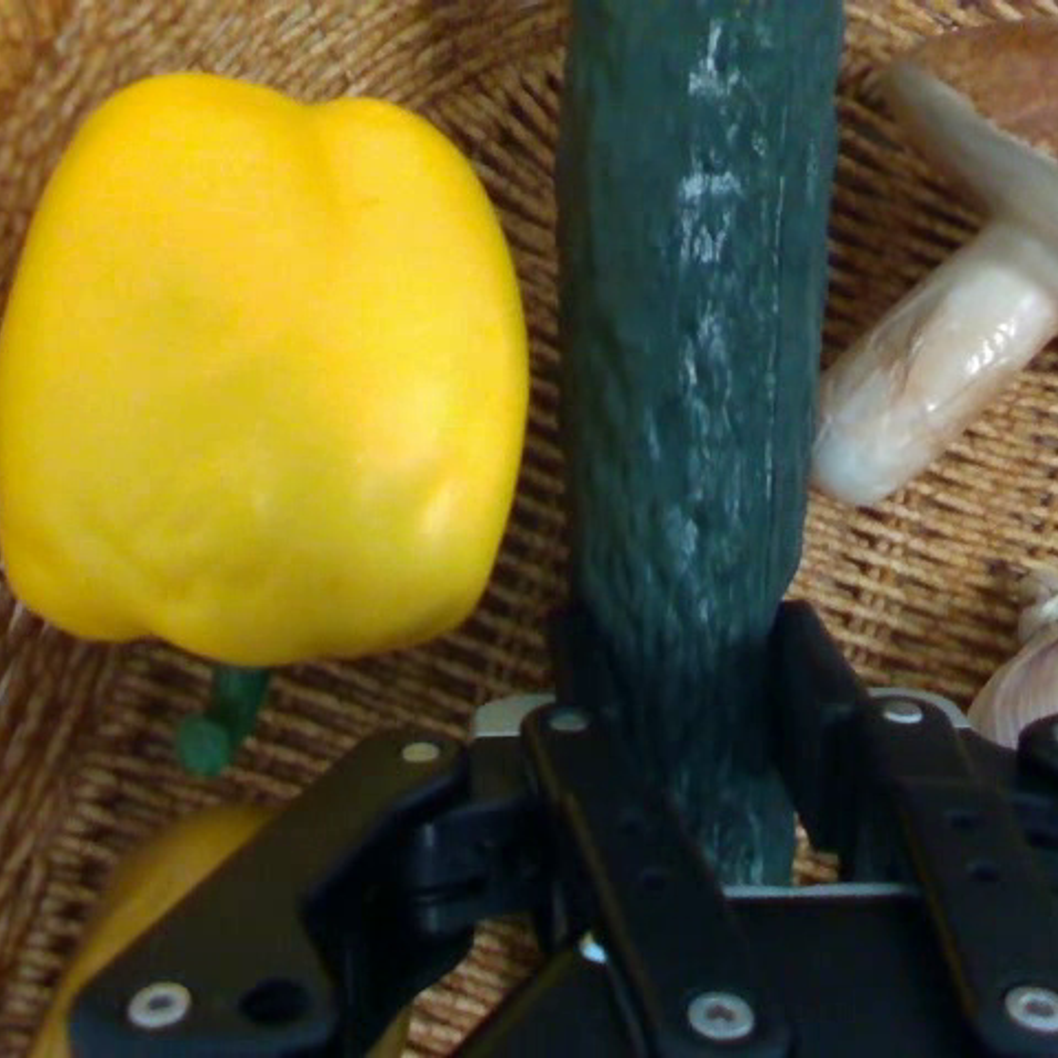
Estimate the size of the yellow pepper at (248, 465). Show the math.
Actual span ≈ 7.6 cm
Endpoints: (218, 660), (304, 106)
Span in the image = √((304 - 218)² + (660 - 106)²) = 561 px
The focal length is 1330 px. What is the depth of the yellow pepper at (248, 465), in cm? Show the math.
Distance = focal length · actual span / span in the image = 1330 · 7.6 / 561 = 18.0 cm
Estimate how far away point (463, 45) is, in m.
0.249
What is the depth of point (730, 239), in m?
0.167
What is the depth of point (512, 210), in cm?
24.8
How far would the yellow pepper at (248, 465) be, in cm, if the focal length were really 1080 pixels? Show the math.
Distance = focal length · actual span / span in the image = 1080 · 7.6 / 561 = 14.6 cm
